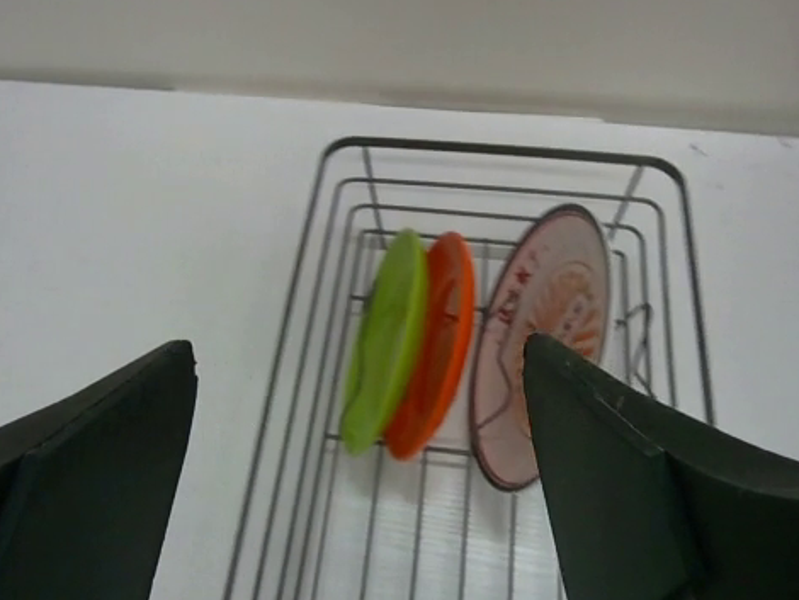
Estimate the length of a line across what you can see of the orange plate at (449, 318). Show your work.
Real size ≈ 13.2 cm
Edge pixels: (411, 456), (462, 239)
Apparent size = √((462 - 411)² + (456 - 239)²) = 223 px
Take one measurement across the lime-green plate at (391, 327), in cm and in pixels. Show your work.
Real size ≈ 13.8 cm
Edge pixels: (352, 453), (421, 241)
Apparent size = √((421 - 352)² + (453 - 241)²) = 223 px
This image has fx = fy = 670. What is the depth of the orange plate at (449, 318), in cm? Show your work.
Depth = focal length · real size / apparent size = 670 · 13.2 / 223 = 39.7 cm
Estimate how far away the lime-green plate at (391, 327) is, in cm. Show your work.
Depth = focal length · real size / apparent size = 670 · 13.8 / 223 = 41.5 cm
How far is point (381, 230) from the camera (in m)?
0.56
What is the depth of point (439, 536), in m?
0.45
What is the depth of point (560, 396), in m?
0.12
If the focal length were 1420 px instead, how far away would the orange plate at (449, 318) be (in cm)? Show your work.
Depth = focal length · real size / apparent size = 1420 · 13.2 / 223 = 84.1 cm
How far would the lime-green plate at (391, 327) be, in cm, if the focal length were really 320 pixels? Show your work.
Depth = focal length · real size / apparent size = 320 · 13.8 / 223 = 19.8 cm
